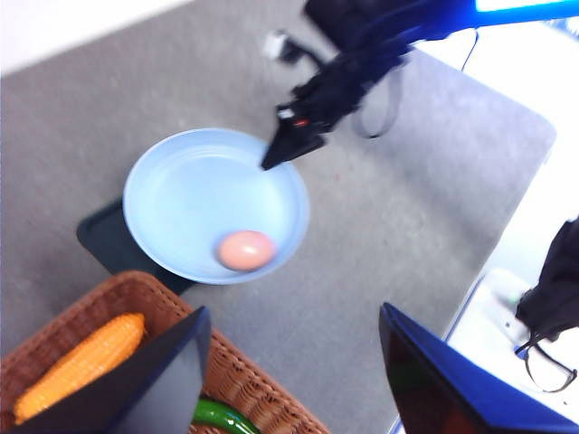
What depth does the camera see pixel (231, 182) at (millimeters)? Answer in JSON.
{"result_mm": 576}
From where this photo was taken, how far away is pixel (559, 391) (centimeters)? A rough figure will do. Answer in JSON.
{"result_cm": 51}
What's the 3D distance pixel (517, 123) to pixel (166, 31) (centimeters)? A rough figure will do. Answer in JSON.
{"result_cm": 75}
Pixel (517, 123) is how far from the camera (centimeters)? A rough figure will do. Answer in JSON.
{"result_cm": 86}
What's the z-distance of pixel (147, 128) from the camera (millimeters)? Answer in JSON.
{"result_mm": 676}
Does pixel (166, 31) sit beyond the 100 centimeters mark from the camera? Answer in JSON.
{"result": false}
